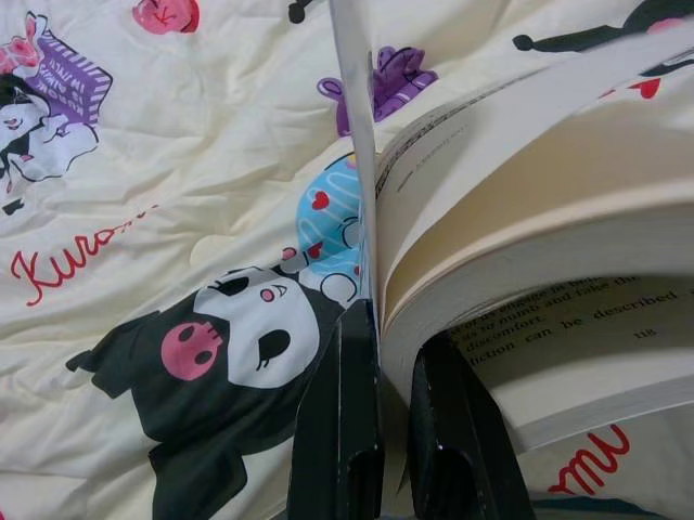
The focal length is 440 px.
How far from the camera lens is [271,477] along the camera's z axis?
11.24 inches

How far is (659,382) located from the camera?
0.10m

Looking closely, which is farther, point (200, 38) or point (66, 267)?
point (200, 38)

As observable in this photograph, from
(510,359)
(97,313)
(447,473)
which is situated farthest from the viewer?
(97,313)

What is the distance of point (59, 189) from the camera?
1.327 feet

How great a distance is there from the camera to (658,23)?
38.3 centimetres

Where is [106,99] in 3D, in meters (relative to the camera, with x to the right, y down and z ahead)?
(-0.235, -0.155, 0.435)

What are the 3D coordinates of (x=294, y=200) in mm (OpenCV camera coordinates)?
(-39, -41, 331)

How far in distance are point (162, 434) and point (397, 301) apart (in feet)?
0.88

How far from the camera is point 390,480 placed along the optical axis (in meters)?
0.08

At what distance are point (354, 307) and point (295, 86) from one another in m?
0.35

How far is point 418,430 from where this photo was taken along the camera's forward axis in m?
0.07

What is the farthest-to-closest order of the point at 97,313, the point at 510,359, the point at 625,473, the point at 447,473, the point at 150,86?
the point at 150,86 → the point at 97,313 → the point at 625,473 → the point at 510,359 → the point at 447,473

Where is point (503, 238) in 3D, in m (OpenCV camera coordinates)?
(0.023, -0.003, 0.066)

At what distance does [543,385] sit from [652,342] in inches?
1.08

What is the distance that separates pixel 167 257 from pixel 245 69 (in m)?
0.22

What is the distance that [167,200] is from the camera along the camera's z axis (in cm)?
37.4

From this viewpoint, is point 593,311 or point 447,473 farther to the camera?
point 593,311

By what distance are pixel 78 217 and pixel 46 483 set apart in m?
0.21

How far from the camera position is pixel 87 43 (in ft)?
1.51

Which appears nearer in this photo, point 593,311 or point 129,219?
point 593,311

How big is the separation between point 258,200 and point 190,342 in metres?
0.14

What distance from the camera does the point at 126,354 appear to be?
0.30 m
